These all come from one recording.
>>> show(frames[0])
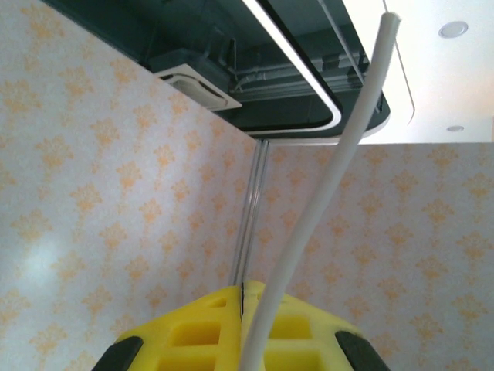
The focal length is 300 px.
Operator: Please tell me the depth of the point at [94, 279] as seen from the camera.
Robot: 22.3 inches
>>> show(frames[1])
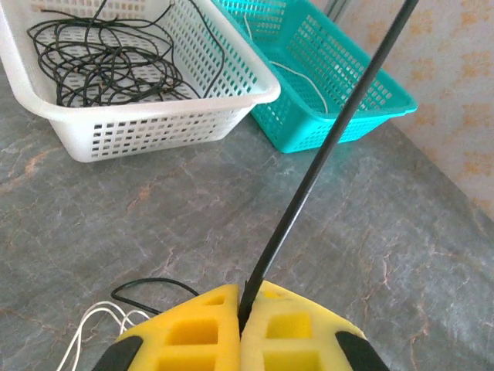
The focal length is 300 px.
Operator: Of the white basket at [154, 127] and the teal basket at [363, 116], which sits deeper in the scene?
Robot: the teal basket
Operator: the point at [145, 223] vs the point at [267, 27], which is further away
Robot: the point at [267, 27]
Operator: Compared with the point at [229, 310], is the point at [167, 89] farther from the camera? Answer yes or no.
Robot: yes
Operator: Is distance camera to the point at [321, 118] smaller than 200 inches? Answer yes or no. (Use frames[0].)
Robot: yes
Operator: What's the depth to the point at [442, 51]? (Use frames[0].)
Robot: 77.7 inches
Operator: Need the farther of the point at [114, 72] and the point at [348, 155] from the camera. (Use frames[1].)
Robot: the point at [348, 155]
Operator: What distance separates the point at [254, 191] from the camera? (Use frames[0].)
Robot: 36.4 inches
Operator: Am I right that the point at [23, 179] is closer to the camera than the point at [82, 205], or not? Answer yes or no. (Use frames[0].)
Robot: yes
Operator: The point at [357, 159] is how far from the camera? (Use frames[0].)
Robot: 31.1 inches
